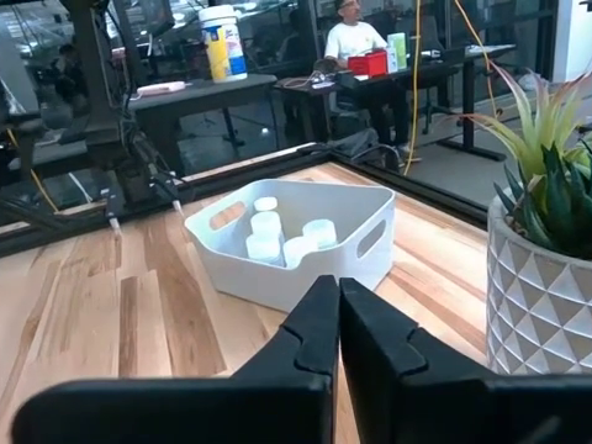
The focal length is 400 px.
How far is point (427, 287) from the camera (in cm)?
40.1
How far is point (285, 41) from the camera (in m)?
3.022
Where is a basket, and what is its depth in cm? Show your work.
Pixel: (355, 205)
Edge pixels: (194, 242), (391, 250)
Size in pixels = sqrt((391 - 194)^2 + (250 - 242)^2) = 197 px
Physical size ≈ 20.7 cm
Depth = focal length * physical size / size in pixels = 400 * 20.7 / 197 = 42.0 cm
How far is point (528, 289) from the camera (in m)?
0.195
